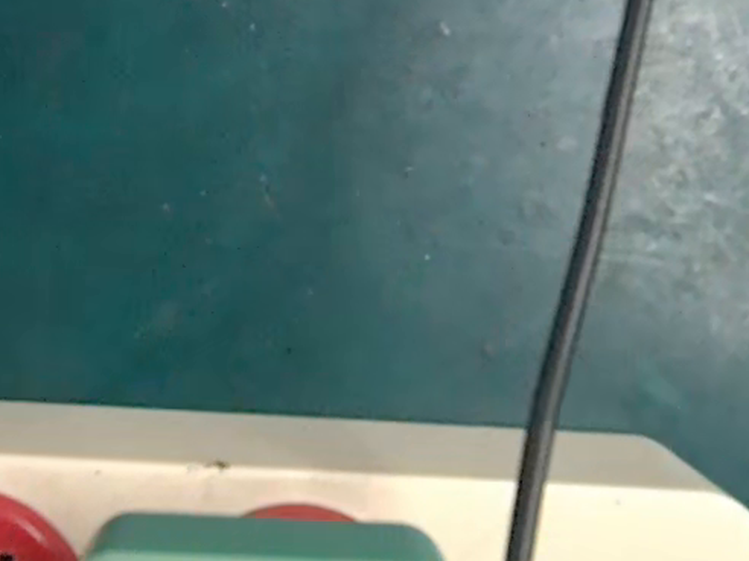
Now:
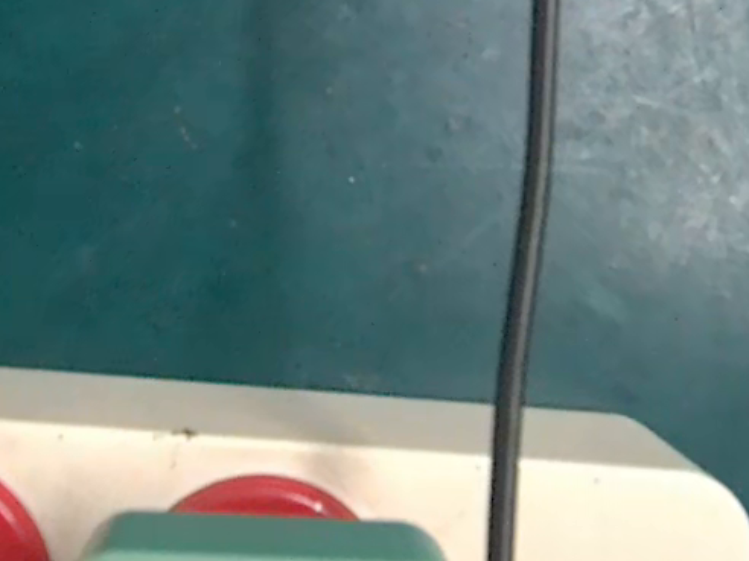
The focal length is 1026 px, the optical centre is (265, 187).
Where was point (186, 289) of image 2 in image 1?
[260, 352]
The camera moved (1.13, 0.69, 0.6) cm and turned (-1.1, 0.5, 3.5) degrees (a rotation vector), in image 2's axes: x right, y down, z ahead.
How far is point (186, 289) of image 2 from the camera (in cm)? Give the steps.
In image 1: (260, 352)
Lens distortion: small, but non-square pixels can throw off triangulation
Depth ≈ 15.7 cm
